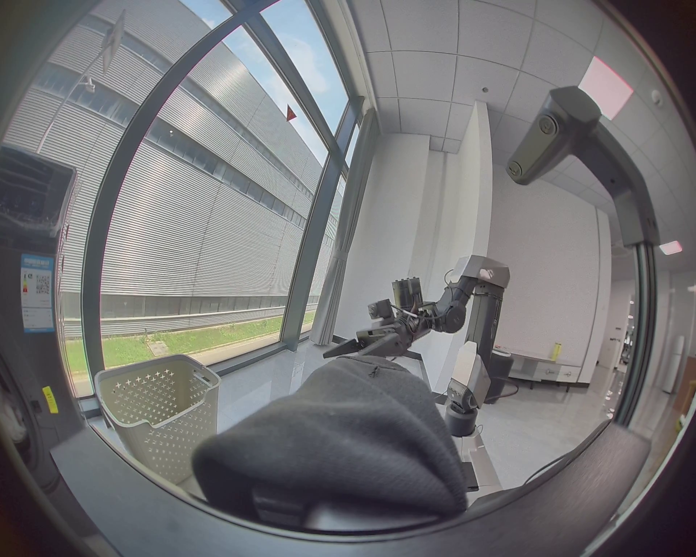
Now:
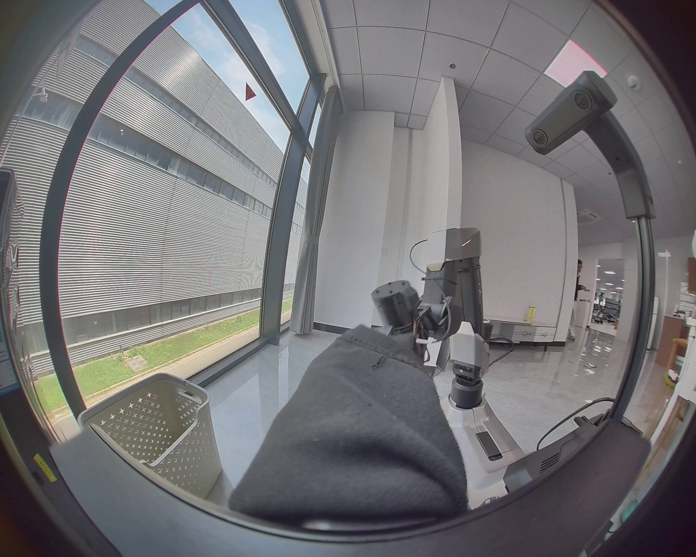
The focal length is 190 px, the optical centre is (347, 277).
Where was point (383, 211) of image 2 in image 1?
[413, 233]
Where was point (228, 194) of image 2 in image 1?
[268, 204]
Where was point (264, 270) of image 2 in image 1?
[292, 279]
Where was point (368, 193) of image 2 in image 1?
[399, 214]
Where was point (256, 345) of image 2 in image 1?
[274, 348]
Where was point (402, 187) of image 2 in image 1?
[434, 210]
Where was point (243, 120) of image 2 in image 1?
[287, 134]
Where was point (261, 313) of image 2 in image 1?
[284, 319]
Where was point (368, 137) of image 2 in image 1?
[403, 160]
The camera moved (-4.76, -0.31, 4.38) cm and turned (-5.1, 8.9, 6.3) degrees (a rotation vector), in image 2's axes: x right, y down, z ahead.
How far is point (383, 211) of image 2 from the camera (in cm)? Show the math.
In image 1: (413, 233)
Lens distortion: small
Corrected for the turn = (413, 233) rotated by (5.1, -8.9, -6.3) degrees = (377, 211)
Parallax in x = 377 − 383 = -6 px, too small to triangulate
Depth by eye ≈ 205.0 cm
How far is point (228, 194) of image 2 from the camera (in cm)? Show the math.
In image 1: (268, 204)
Lens distortion: too large to triangulate
Depth by eye ≈ 99.3 cm
